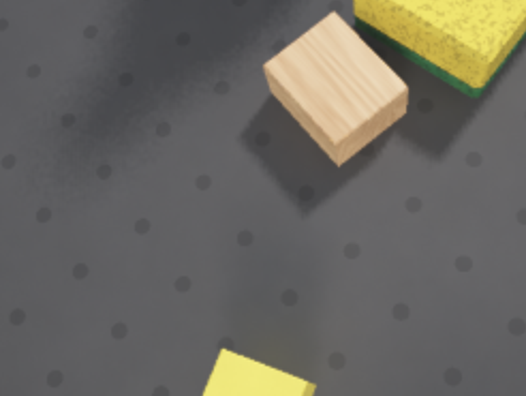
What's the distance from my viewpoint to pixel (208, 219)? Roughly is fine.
9 inches
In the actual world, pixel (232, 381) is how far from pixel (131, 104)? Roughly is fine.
5 inches
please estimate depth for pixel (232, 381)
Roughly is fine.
7 inches
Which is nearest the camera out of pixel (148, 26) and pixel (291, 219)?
pixel (291, 219)
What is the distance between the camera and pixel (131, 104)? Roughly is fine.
10 inches
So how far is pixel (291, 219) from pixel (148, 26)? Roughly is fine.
4 inches
